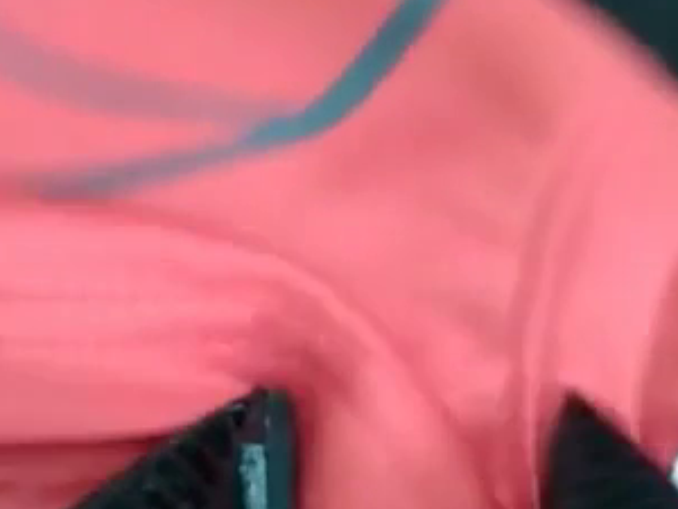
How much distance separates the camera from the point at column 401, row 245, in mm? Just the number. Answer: 126
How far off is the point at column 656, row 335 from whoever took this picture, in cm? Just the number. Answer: 12.6
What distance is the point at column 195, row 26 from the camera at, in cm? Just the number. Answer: 12.2
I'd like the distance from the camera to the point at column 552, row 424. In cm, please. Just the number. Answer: 12.8
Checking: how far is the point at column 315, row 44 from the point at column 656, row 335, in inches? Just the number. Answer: 2.1
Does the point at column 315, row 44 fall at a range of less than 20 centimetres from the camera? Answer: yep
